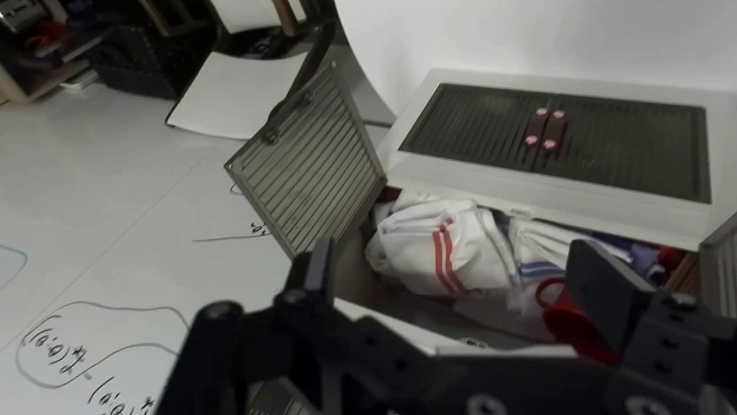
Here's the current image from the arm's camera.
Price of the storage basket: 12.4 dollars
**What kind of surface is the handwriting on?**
A smooth white surface

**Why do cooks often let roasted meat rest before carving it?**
Resting helps the meat hold on to its juices when it is cut.

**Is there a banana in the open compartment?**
No

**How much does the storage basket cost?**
The storage basket costs 12.4 dollars.

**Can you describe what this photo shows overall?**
A dark gripper reaches over an open white cabinet with dark grey ribbed doors. Inside are white cloths with coloured stripes and a red mug. To the left there is a whiteboard-like white surface with handwritten equations, and a chair stands in the background.

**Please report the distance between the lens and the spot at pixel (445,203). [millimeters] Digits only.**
559

